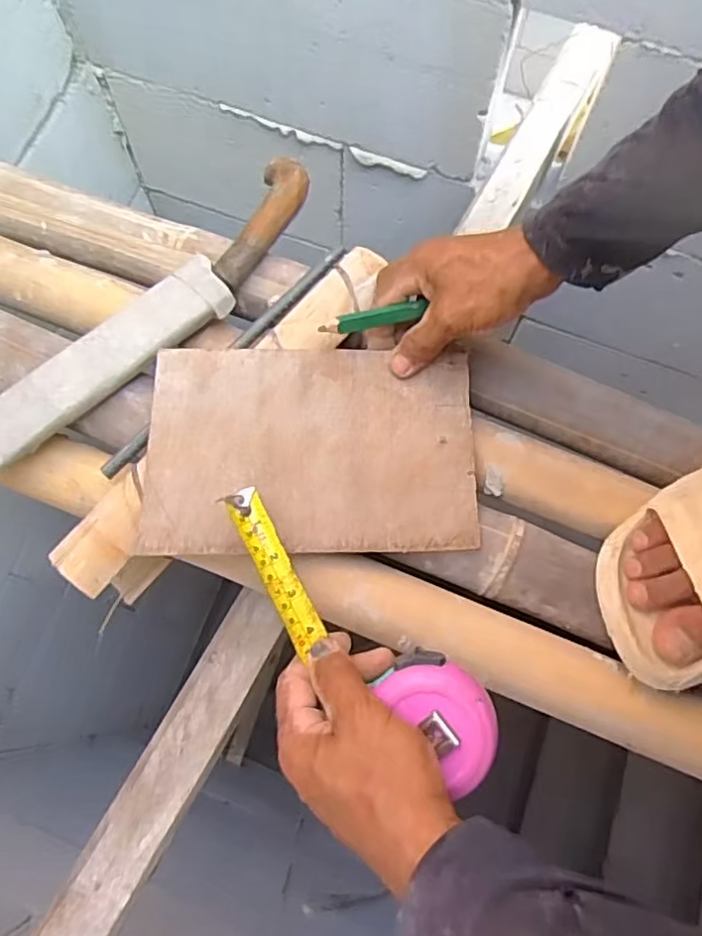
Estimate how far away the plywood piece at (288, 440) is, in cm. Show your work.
Endpoints: (147, 453), (474, 453)
True span ≈ 24.0 cm
Span in pixels = 474 − 147 = 327 px
Focal length ≈ 640 px
Depth = focal length × true span ÷ span in pixels = 640 × 24.0 ÷ 327 = 47.0 cm
